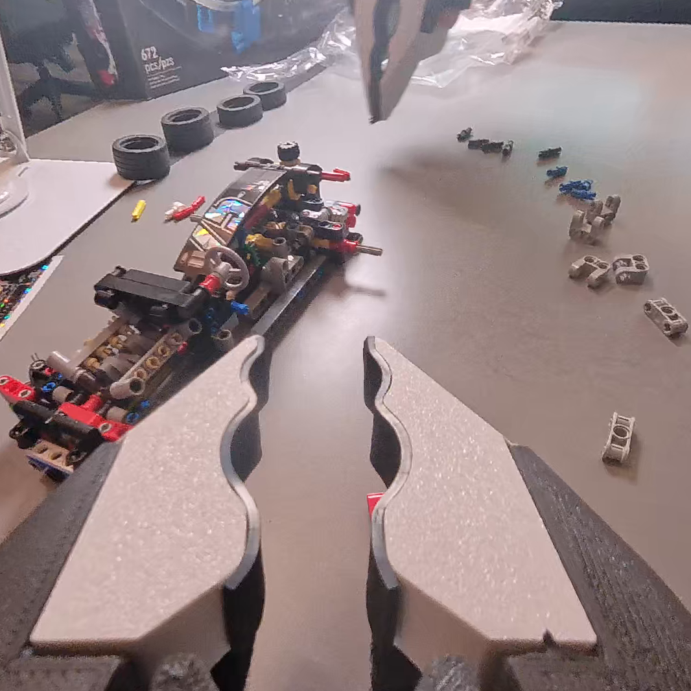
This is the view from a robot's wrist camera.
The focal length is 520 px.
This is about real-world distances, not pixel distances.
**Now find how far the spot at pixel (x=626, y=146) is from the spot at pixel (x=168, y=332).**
A straight line from the spot at pixel (x=168, y=332) to the spot at pixel (x=626, y=146) would be 37.2 centimeters long.

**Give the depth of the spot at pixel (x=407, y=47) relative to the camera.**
The spot at pixel (x=407, y=47) lies at roughly 38.0 centimeters from the camera.

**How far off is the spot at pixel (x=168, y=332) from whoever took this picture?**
The estimated depth of the spot at pixel (x=168, y=332) from the camera is 23.2 centimeters.

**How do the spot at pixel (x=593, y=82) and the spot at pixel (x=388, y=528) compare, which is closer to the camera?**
Looking at the spot at pixel (x=593, y=82) and the spot at pixel (x=388, y=528), what sits nearer the lens is the spot at pixel (x=388, y=528).

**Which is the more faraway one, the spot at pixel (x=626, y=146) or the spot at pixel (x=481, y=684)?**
Of the spot at pixel (x=626, y=146) and the spot at pixel (x=481, y=684), the camera is farther from the spot at pixel (x=626, y=146).

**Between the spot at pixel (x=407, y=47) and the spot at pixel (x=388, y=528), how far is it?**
The distance separating the spot at pixel (x=388, y=528) and the spot at pixel (x=407, y=47) is roughly 38.0 centimeters.

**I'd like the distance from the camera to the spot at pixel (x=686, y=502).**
The spot at pixel (x=686, y=502) has a depth from the camera of 19.6 centimeters.

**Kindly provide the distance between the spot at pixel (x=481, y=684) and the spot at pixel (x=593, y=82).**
The real-world distance between the spot at pixel (x=481, y=684) and the spot at pixel (x=593, y=82) is approximately 58.0 centimeters.

